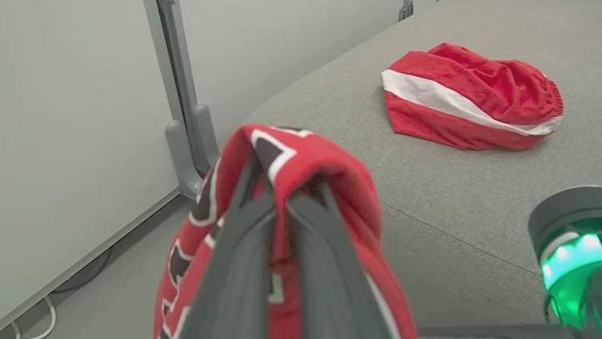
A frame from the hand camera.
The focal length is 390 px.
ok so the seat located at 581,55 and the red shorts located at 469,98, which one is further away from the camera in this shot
The seat
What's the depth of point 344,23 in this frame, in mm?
Around 1198 mm
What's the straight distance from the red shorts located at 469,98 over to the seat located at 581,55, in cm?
Around 36.7 cm
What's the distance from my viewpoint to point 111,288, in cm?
Around 78.9 cm
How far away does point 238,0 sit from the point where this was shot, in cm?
Around 81.9 cm
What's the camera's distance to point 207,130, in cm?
Around 89.4 cm
